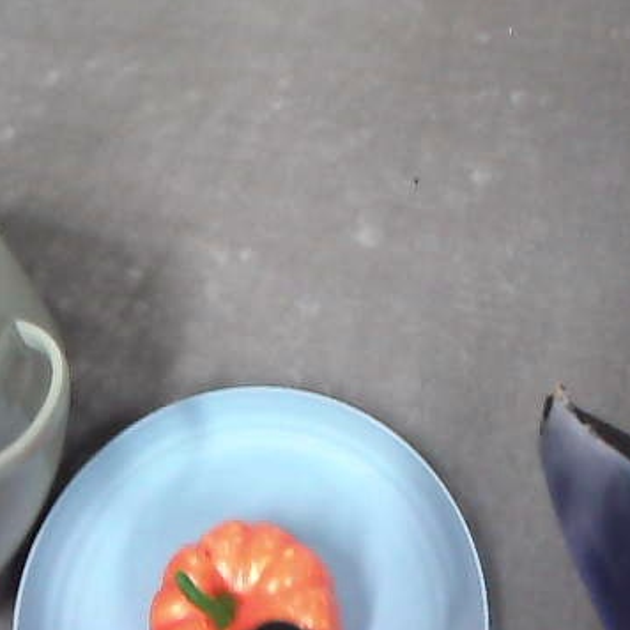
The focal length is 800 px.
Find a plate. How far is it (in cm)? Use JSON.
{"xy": [395, 515], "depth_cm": 37.6}
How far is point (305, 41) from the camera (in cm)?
61.5
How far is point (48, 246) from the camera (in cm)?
50.3
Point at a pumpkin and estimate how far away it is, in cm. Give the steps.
Pixel: (246, 595)
Opposite edges: (151, 627), (326, 569)
Span in the image = sqrt((326 - 151)^2 + (627 - 569)^2) = 184 px
True span ≈ 7.1 cm
Distance from the camera = focal length * true span / span in the image = 800 * 7.1 / 184 = 30.9 cm
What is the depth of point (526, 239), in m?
0.48
